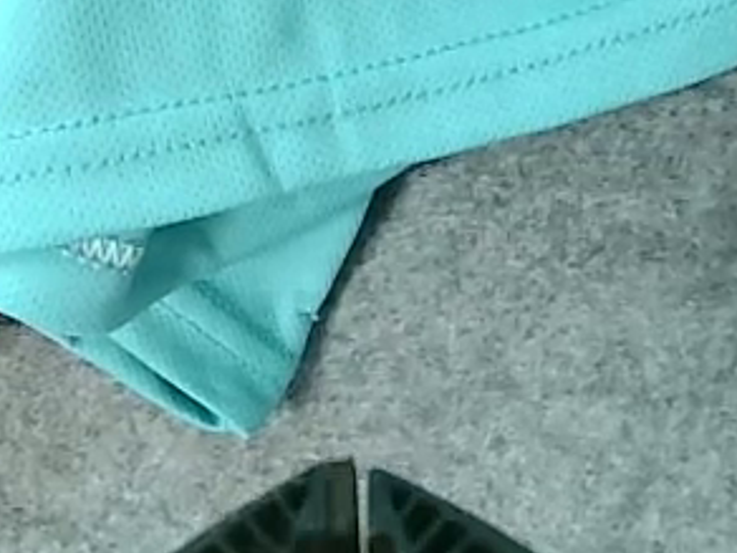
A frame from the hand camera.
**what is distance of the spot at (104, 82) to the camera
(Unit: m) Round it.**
Its depth is about 0.16 m.

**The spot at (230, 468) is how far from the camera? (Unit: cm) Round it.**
The camera is 23 cm from the spot at (230, 468).

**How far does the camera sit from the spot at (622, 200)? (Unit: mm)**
I'd estimate 210 mm.

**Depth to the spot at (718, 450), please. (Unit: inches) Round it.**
Somewhere near 8 in.

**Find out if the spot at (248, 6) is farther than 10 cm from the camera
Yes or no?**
Yes.

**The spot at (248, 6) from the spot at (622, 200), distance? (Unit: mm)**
It's about 82 mm.

